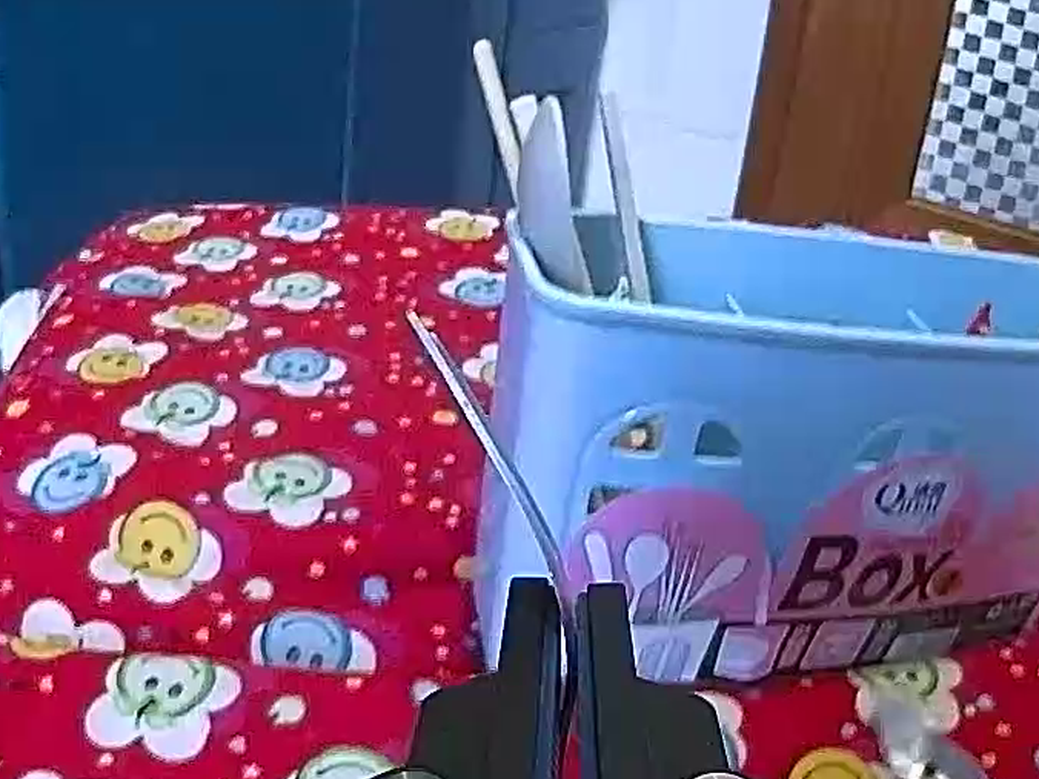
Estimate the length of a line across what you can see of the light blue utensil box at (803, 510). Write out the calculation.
True span ≈ 12.5 cm
Endpoints: (794, 669), (821, 231)
Span in pixels = √((821 − 794)² + (669 − 231)²) = 439 px
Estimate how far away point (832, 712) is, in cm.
24.3
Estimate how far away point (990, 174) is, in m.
1.487
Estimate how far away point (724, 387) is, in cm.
20.9
